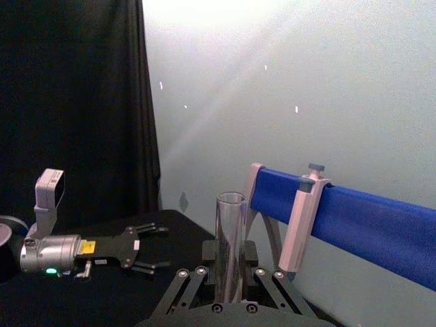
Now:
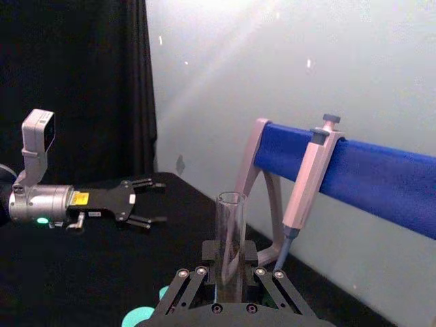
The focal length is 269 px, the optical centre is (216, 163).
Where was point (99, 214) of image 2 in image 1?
[105, 261]
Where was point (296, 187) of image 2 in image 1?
[289, 232]
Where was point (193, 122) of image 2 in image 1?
[194, 161]
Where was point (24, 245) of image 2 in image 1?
[32, 294]
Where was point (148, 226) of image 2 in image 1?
[152, 272]
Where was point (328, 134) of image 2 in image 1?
[313, 182]
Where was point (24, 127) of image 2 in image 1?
[37, 187]
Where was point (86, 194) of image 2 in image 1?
[93, 242]
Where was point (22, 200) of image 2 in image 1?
[33, 252]
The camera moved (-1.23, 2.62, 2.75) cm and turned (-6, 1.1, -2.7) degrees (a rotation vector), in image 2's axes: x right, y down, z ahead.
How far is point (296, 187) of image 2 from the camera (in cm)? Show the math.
Same point in image 1: (289, 232)
Lens distortion: small
Without the rotation = (289, 232) rotated by (6, -1.1, 2.7) degrees = (279, 206)
Shift in y = 206 - 187 = 19 px
Pixels from centre = 206 - 163 = 43 px
Depth = (focal length × move down - pixels from centre × move ahead) / shift = (269 × 2.62 - 43 × 2.75) / 19 = (704.78 - 118.25) / 19 = 586.53 / 19 = 30.9 cm
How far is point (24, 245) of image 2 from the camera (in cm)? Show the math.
Same point in image 1: (32, 294)
Lens distortion: small
Without the rotation = (32, 294) rotated by (6, -1.1, 2.7) degrees = (27, 254)
Shift in y = 254 - 245 = 9 px, too small to triangulate
Depth ≈ 53.0 cm
